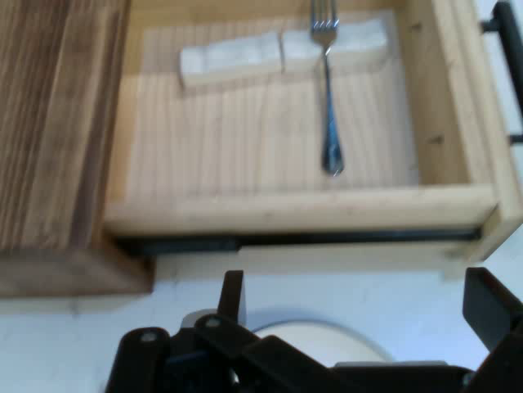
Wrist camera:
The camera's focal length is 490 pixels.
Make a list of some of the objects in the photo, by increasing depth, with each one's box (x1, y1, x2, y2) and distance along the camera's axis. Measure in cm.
1. brown wooden cabinet: [0, 0, 153, 296], 41.0 cm
2. wooden drawer: [0, 0, 523, 296], 48.1 cm
3. silver fork: [311, 0, 344, 177], 49.9 cm
4. white foam block: [283, 19, 389, 72], 49.9 cm
5. white foam block: [181, 32, 283, 87], 50.9 cm

